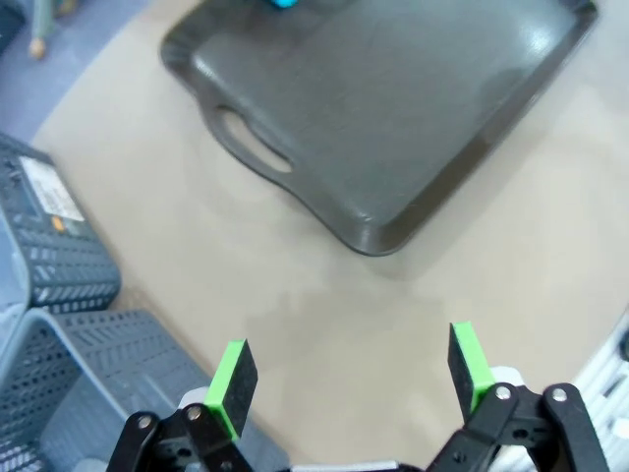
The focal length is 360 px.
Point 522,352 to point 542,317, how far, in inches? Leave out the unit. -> 1.4
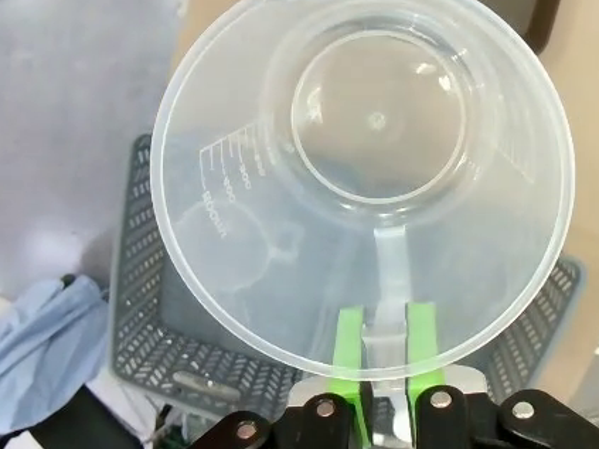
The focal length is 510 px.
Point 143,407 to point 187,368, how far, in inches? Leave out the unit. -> 61.5
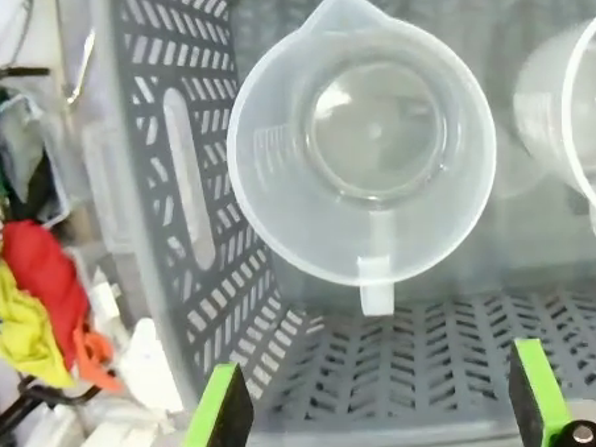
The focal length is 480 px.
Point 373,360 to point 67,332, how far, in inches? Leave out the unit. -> 47.6
